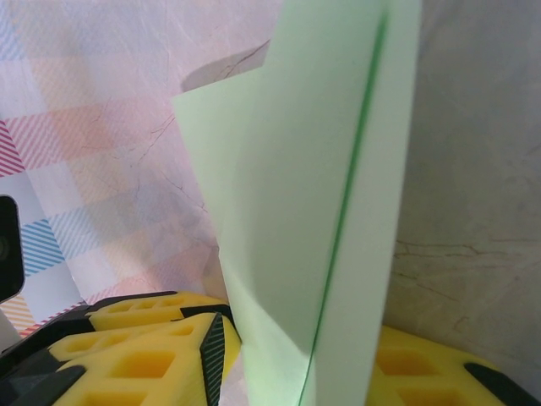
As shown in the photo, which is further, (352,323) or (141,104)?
(141,104)

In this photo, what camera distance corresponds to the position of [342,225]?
0.227 feet

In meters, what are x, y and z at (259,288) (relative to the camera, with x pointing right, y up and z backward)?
(-0.002, -0.025, -0.099)

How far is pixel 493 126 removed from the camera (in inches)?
1.99

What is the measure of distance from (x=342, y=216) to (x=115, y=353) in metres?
0.05

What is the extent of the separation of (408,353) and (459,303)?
1.5cm

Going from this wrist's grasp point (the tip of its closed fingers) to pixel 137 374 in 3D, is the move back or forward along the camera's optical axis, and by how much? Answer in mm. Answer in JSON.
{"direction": "back", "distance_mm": 22}

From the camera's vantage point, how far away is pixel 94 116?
18.4 centimetres

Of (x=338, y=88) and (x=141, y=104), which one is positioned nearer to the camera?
(x=338, y=88)

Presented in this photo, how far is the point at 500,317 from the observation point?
6.0 cm

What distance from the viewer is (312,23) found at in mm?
63

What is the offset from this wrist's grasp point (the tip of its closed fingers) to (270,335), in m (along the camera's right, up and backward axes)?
(0.000, -0.005, -0.009)

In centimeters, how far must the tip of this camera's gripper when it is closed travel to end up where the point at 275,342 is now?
1.1

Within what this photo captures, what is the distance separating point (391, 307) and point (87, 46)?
0.17 metres

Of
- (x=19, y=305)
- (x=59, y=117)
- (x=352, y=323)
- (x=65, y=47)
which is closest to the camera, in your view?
(x=352, y=323)

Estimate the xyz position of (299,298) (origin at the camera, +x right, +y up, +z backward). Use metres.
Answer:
(0.009, -0.024, -0.086)

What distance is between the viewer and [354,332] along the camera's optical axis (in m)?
0.07

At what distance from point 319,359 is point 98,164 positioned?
186 mm

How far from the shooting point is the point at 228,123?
9.4 cm

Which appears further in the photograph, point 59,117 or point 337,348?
point 59,117

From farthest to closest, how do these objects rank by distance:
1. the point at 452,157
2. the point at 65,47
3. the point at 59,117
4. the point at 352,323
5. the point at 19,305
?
the point at 19,305, the point at 59,117, the point at 65,47, the point at 352,323, the point at 452,157

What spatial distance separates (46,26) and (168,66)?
0.13m

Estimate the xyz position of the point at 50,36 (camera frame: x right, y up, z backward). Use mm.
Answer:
(-125, 97, -190)

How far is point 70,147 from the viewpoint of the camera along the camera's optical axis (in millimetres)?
248

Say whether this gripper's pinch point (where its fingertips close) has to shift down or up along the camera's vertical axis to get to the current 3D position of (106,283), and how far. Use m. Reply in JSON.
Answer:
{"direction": "down", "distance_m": 0.047}

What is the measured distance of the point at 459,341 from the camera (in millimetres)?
68

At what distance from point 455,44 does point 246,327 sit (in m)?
0.10
